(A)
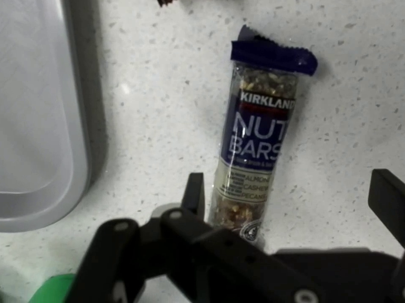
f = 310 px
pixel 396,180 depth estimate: 0.133 m
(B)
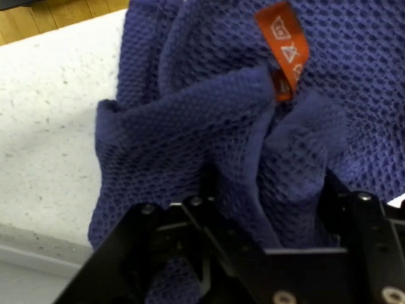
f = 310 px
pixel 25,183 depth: 0.181 m
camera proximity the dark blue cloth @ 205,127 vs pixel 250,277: pixel 250,277
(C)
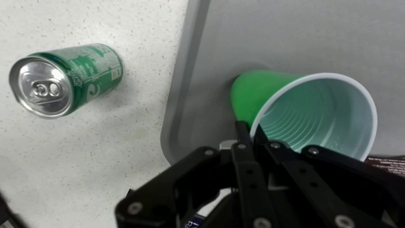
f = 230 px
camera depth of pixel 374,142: 0.284 m
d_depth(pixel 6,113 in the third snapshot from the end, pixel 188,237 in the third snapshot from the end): 0.089 m
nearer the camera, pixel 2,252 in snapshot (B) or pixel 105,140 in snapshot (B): pixel 105,140 in snapshot (B)
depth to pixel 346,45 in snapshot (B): 0.144 m
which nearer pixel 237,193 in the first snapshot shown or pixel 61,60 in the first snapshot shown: pixel 61,60 in the first snapshot shown
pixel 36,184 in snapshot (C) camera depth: 0.377 m
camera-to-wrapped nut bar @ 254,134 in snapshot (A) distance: 0.170 m
